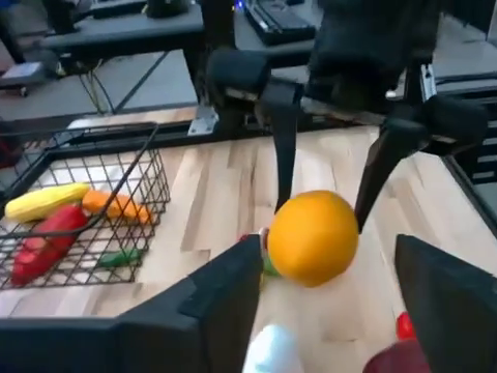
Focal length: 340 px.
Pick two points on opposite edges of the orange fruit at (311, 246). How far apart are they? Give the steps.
Actual size ≈ 5.6 cm
Edge pixels: (311, 191), (311, 287)
Size in pixels = 287 - 191 = 96 px
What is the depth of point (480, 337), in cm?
6.4
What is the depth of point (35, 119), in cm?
276.7
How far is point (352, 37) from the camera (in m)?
0.184
